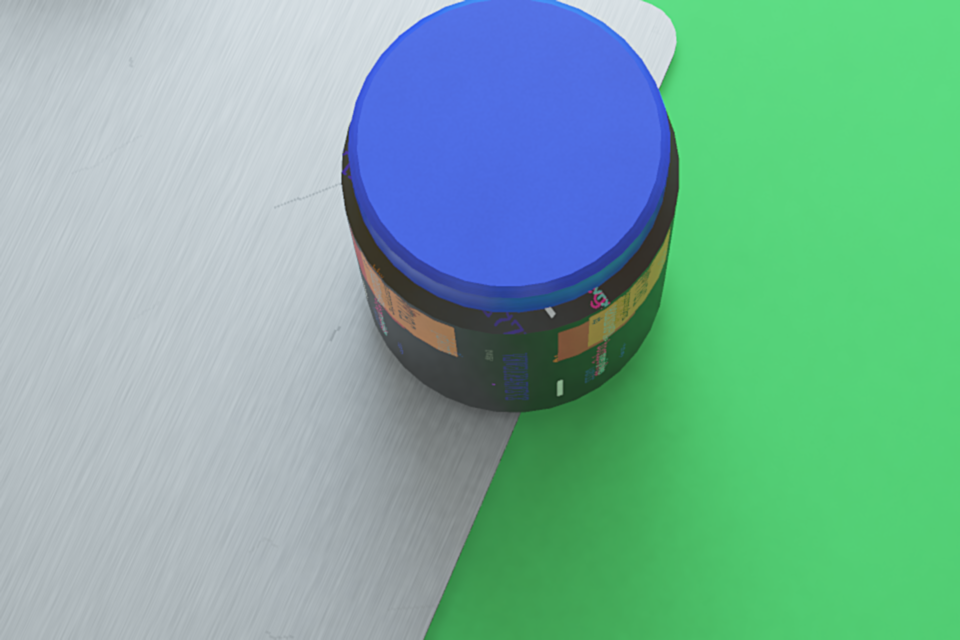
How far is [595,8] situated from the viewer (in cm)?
65.8

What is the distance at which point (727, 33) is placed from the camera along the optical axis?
65.8cm

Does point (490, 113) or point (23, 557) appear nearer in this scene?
point (490, 113)

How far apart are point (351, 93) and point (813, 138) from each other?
0.384ft

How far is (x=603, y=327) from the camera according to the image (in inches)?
22.49

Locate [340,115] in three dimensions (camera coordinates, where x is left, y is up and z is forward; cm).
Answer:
(3.5, 5.2, 65.2)

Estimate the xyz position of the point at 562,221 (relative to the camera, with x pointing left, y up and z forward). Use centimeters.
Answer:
(-1.7, 2.1, 53.9)

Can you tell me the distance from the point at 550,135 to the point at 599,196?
1.7 centimetres

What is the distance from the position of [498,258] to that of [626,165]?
0.034 m

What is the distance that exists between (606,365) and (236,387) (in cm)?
9.3

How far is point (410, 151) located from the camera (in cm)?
54.4

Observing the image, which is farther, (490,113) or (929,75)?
(929,75)

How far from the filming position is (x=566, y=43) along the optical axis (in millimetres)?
550

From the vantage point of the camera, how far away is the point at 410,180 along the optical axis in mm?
543

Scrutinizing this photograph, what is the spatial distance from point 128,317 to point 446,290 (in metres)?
0.126

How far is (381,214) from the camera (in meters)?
0.541

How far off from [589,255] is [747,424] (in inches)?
4.32

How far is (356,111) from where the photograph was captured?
548 millimetres

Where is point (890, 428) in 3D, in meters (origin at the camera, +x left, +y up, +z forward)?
(-0.100, -0.026, 0.629)

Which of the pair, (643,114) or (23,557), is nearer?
(643,114)

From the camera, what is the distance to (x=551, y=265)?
0.537m
